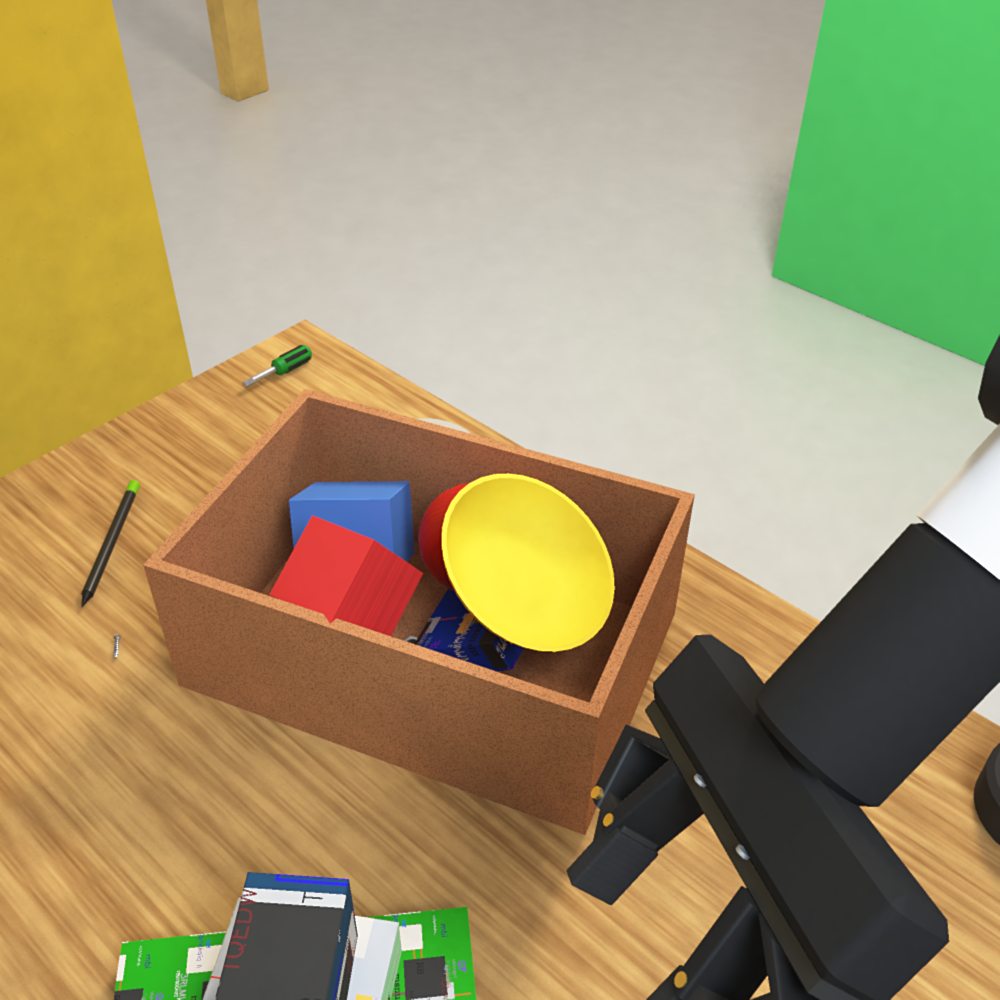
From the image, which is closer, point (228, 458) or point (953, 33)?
point (228, 458)

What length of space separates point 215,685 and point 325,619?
0.458 ft

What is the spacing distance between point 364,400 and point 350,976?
22.24 inches

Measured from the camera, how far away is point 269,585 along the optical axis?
846 millimetres

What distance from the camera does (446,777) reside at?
0.72 metres

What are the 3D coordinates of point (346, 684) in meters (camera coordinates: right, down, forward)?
(-0.095, 0.114, 0.694)

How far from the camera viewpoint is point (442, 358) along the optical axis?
2196mm

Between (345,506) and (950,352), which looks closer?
(345,506)

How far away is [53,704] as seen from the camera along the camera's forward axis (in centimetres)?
76.6

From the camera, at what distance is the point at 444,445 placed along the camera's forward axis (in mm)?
804

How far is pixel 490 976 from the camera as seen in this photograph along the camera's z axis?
62.9 cm

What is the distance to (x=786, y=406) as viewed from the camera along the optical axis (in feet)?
6.86

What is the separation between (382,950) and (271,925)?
7.8cm

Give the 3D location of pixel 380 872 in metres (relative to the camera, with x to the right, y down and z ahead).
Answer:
(-0.072, 0.225, 0.676)

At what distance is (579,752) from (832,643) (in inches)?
13.25

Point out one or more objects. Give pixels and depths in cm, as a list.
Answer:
- cube (347,577): 67.2 cm
- bowl (527,562): 73.0 cm

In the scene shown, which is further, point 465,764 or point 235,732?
point 235,732

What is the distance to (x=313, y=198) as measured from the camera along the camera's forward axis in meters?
2.68
